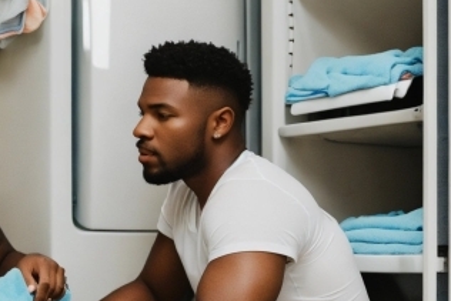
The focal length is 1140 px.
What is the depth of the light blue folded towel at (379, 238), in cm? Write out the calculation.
Endpoints: (346, 235), (423, 237)
Actual size: about 14.6 cm
Apparent size = sqrt((423 - 346)^2 + (237 - 235)^2) = 77 px
Depth = focal length * actual size / apparent size = 1140 * 14.6 / 77 = 216.2 cm
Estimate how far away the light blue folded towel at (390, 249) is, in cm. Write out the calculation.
Endpoints: (351, 248), (422, 249)
Actual size: about 13.4 cm
Apparent size = sqrt((422 - 351)^2 + (249 - 248)^2) = 71 px
Depth = focal length * actual size / apparent size = 1140 * 13.4 / 71 = 215.2 cm
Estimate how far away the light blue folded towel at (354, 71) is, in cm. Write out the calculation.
Endpoints: (288, 84), (423, 61)
Actual size: about 27.4 cm
Apparent size = sqrt((423 - 288)^2 + (84 - 61)^2) = 137 px
Depth = focal length * actual size / apparent size = 1140 * 27.4 / 137 = 228.0 cm
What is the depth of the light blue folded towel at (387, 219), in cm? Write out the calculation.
Endpoints: (341, 221), (423, 220)
Actual size: about 15.6 cm
Apparent size = sqrt((423 - 341)^2 + (221 - 220)^2) = 82 px
Depth = focal length * actual size / apparent size = 1140 * 15.6 / 82 = 216.9 cm
